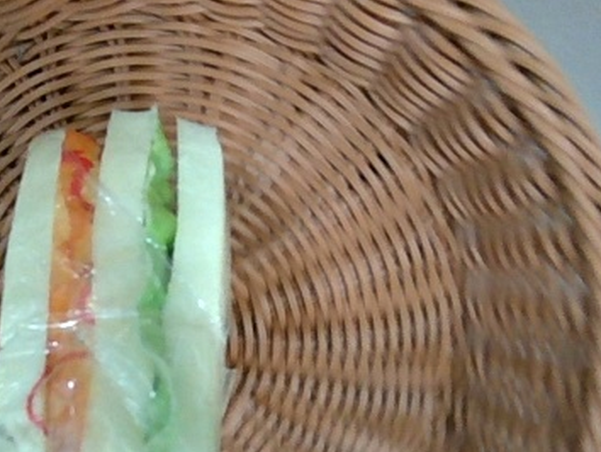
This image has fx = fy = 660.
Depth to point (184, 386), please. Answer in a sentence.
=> I'd say 0.108 m.
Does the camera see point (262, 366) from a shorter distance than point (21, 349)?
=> no
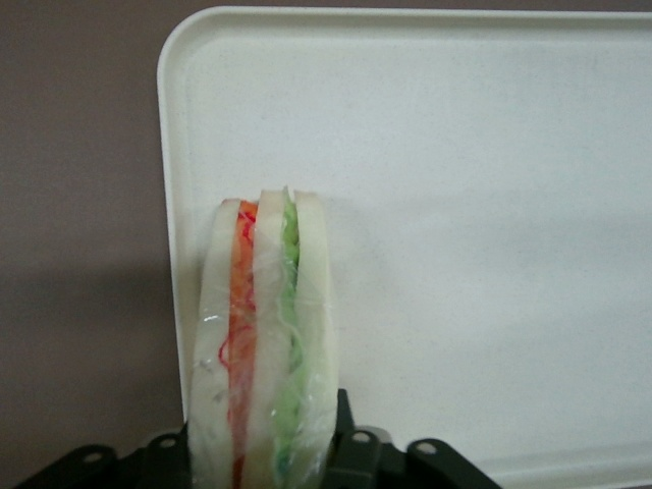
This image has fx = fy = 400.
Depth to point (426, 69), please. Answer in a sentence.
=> I'd say 0.210 m.
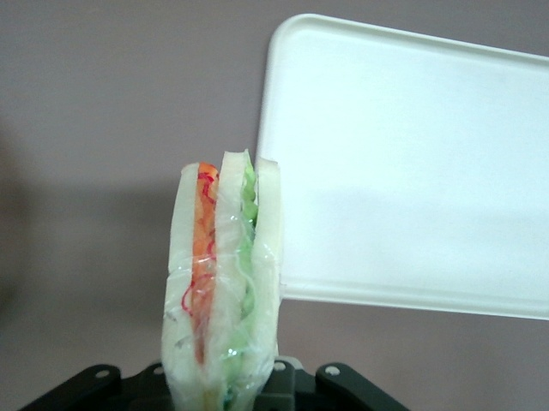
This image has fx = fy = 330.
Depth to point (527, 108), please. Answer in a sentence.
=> I'd say 0.332 m.
